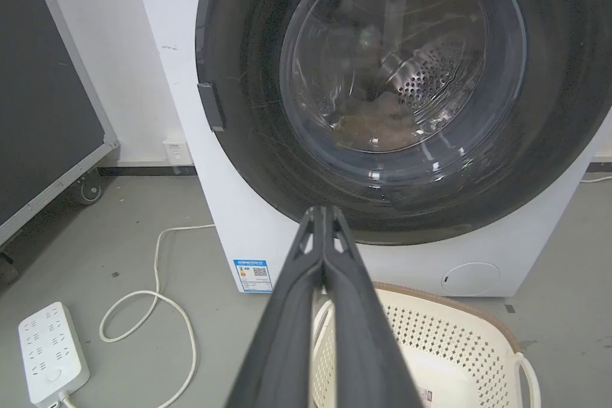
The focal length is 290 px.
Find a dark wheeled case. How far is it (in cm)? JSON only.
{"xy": [15, 126], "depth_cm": 72.0}
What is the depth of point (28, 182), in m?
0.77
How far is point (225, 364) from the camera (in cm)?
56.9
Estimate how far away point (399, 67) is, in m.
0.40
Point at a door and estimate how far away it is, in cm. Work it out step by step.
Location: (562, 139)
Edge pixels: (206, 117), (604, 117)
Span in pixels = 604 - 206 = 398 px
Real span ~ 48.8 cm
Distance from the camera = focal length * real span / span in pixels = 290 * 48.8 / 398 = 35.6 cm
